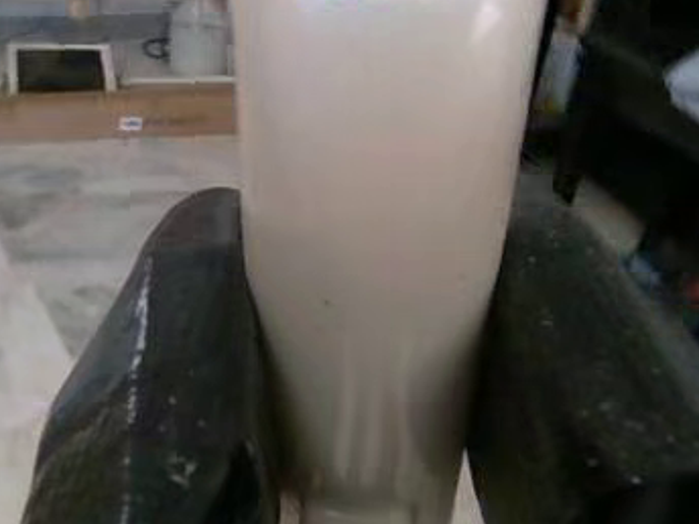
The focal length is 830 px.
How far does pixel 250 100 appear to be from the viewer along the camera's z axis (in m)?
0.065

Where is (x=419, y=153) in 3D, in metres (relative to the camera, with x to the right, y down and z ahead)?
(0.005, -0.008, 0.061)

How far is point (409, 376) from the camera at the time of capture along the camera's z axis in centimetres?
7.1

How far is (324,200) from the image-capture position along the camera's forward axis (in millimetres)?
62

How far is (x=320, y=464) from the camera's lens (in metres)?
0.073

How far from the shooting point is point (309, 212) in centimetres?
6.3

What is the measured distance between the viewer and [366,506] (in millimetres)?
73

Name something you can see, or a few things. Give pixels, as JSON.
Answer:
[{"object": "dustpan", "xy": [393, 80]}]

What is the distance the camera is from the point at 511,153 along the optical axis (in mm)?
66

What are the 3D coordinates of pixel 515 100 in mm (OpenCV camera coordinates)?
(13, -12, 64)

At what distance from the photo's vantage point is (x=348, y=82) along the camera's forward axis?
0.059 meters
